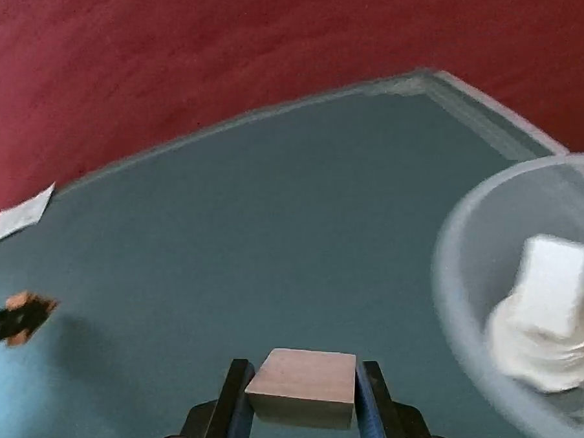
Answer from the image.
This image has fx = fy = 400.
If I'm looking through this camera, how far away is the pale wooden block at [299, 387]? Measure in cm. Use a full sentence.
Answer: The pale wooden block at [299, 387] has a depth from the camera of 10.8 cm.
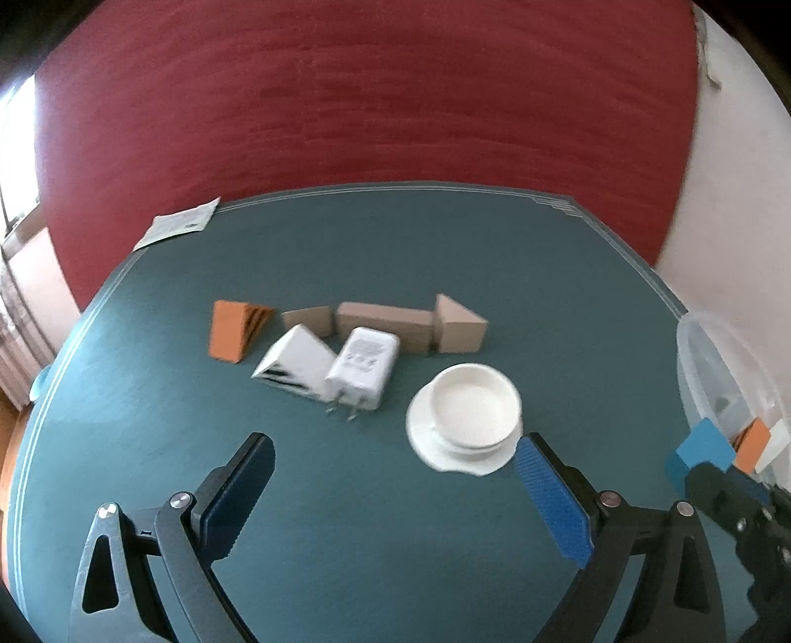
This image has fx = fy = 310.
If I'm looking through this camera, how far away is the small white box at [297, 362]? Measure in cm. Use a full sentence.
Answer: The small white box at [297, 362] has a depth from the camera of 17.5 cm.
